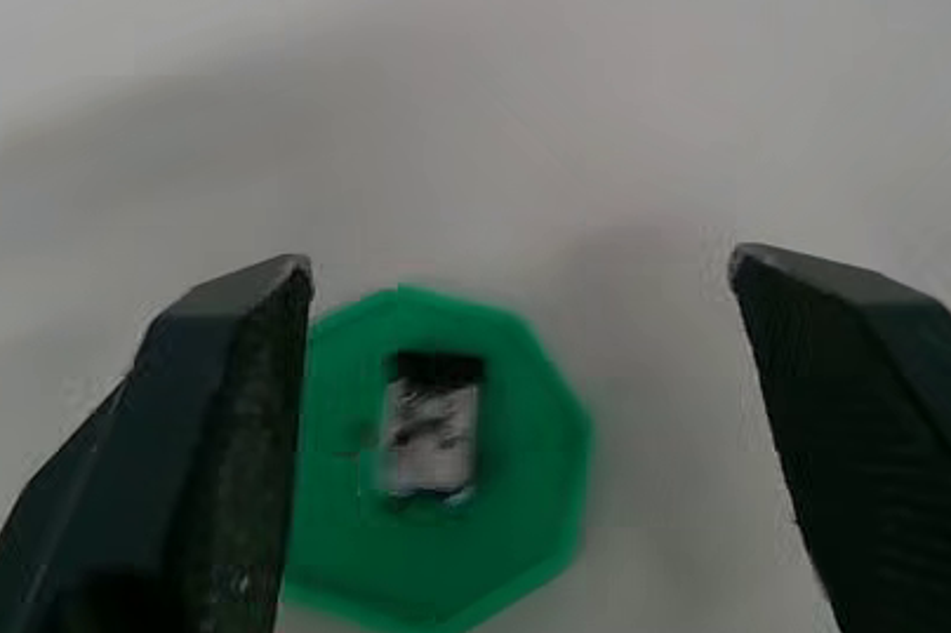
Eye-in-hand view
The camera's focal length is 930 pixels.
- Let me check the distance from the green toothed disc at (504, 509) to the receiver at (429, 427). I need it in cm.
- About 1.4 centimetres
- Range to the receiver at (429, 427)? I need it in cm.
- About 12.4 centimetres
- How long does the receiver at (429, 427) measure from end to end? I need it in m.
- About 0.020 metres
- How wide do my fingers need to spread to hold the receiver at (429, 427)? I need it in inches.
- About 0.5 inches
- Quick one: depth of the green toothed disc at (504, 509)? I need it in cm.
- About 11.9 centimetres
